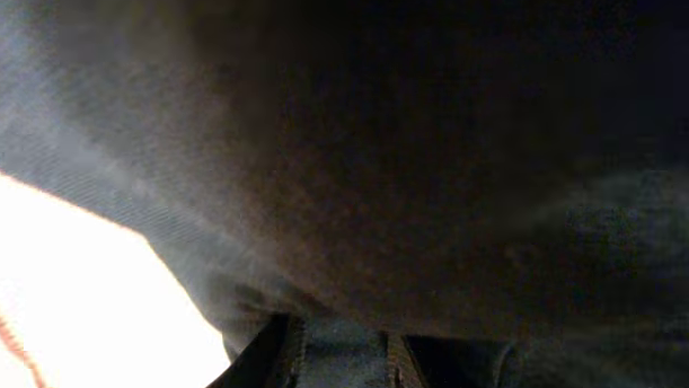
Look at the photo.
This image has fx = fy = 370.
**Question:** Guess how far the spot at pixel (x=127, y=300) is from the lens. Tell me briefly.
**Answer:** From the viewpoint of this photo, the spot at pixel (x=127, y=300) is 167 mm away.

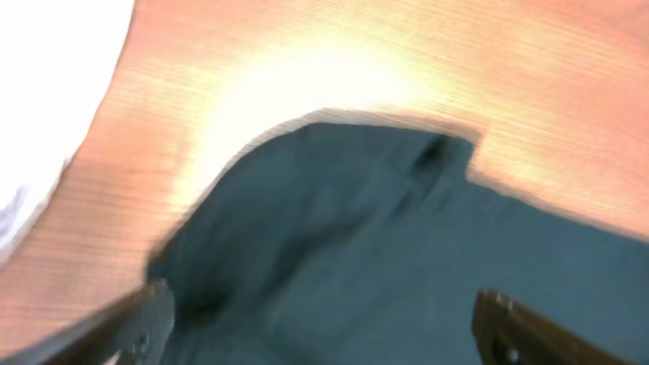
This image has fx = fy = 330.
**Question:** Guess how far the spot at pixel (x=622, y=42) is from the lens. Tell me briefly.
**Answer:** From the viewpoint of this photo, the spot at pixel (x=622, y=42) is 381 mm away.

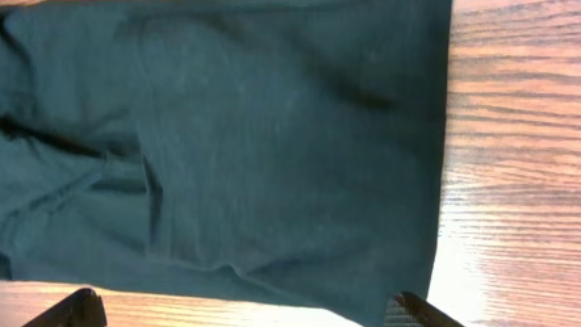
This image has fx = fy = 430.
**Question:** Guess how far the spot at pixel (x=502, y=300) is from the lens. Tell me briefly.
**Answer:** From the viewpoint of this photo, the spot at pixel (x=502, y=300) is 265 mm away.

